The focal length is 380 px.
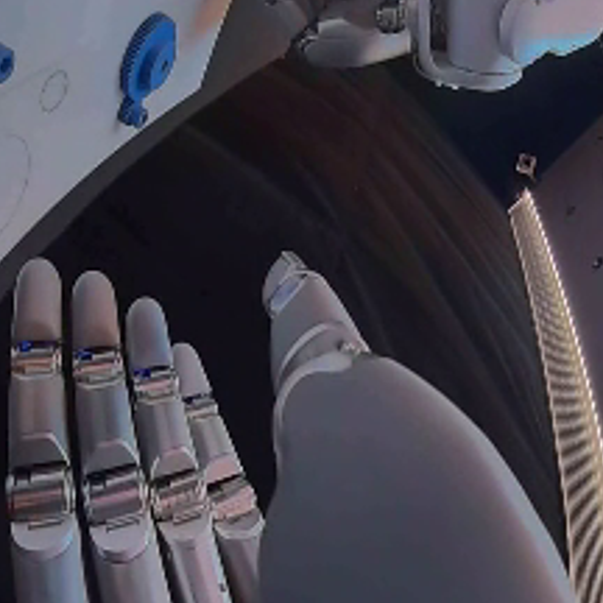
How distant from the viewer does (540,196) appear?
249.4 cm

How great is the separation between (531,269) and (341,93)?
145.1cm

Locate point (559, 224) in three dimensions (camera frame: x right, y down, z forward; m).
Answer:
(1.656, -0.477, 2.125)

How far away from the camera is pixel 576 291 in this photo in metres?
1.705

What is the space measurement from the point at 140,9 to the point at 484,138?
3017mm

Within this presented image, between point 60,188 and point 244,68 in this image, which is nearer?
point 60,188

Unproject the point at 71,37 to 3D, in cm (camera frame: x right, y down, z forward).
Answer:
(-13.3, -13.2, 18.7)

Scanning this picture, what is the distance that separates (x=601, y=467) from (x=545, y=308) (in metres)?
0.908

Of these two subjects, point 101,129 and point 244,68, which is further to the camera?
point 244,68

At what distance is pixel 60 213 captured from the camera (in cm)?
29.5

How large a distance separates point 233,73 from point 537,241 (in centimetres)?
235.8

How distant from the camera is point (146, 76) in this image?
0.902ft

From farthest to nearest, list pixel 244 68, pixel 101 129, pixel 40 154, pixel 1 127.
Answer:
pixel 244 68 > pixel 101 129 > pixel 40 154 > pixel 1 127

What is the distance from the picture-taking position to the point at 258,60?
62.0cm

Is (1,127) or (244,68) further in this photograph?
(244,68)

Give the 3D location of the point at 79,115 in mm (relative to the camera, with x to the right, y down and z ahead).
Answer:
(-157, -114, 240)

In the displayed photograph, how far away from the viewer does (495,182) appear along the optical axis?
2.778m

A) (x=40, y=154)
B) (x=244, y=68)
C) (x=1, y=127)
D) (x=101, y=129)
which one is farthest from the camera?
(x=244, y=68)

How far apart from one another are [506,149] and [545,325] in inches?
56.42

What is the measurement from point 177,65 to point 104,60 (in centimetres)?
13.0

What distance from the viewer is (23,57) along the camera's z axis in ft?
0.507

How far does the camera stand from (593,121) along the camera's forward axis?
2.332 meters

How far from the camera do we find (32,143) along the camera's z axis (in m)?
0.201
